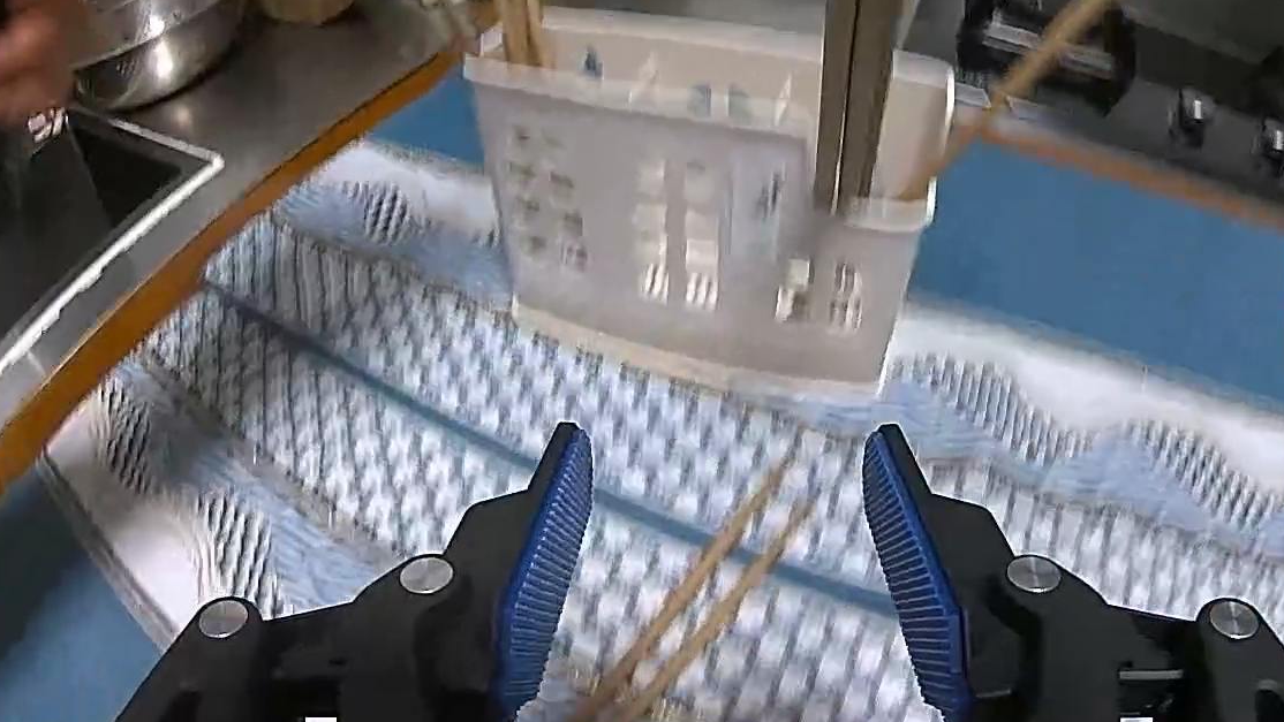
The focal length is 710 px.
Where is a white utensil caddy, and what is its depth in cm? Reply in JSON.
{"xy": [650, 169], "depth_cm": 26.8}
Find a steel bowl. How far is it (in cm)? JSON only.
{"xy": [163, 33], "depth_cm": 54.4}
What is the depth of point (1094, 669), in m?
0.063
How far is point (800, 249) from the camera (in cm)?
27.6
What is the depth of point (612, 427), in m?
0.313
